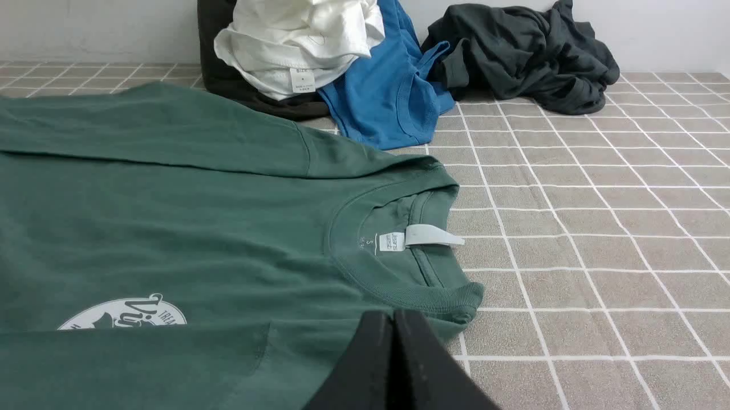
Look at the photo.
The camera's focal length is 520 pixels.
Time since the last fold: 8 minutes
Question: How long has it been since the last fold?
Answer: It has been 8 minutes since the last fold.

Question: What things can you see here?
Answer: Green shirt, crumpled clothes, grid-patterned surface, black gripper

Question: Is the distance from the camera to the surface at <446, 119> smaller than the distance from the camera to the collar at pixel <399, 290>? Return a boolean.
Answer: False

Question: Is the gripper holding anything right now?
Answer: Nothing that can be seen

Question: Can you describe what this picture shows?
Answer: A dark green shirt with a round printed logo lies on a grid-patterned surface, with a pile of black, white, blue and dark grey clothes behind it and a black gripper at the bottom edge.

